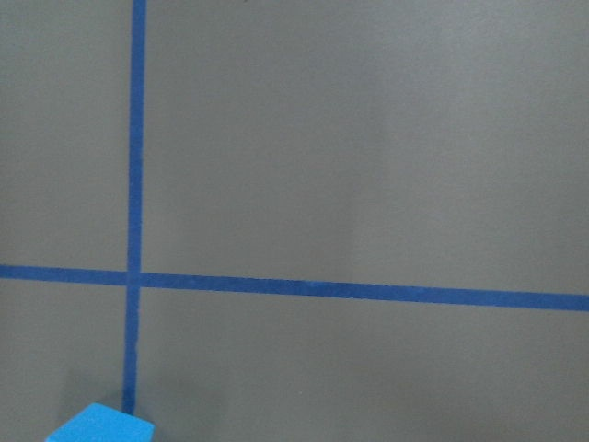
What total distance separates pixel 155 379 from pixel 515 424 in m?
0.24

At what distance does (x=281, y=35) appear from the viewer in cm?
27.8

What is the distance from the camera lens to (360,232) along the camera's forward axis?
0.901 ft

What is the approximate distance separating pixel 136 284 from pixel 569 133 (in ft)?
0.97

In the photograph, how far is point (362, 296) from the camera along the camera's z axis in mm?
275

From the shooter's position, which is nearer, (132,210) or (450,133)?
(450,133)

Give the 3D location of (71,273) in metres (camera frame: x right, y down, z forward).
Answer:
(-0.159, 0.039, 0.302)

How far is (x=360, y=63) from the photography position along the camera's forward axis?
272 millimetres

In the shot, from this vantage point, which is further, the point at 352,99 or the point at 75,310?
the point at 75,310

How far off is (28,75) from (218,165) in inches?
6.12

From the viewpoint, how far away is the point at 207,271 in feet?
0.95

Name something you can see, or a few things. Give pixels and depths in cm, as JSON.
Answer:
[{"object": "blue block", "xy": [99, 426], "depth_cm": 27.7}]

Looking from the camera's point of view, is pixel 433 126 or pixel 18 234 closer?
pixel 433 126

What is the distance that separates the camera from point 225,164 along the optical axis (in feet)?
0.94

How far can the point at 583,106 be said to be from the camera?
25.6 centimetres

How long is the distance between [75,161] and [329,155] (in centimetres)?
17.9

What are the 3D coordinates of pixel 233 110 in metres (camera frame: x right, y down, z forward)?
(-0.041, -0.073, 0.284)

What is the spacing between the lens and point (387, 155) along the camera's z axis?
0.890 feet
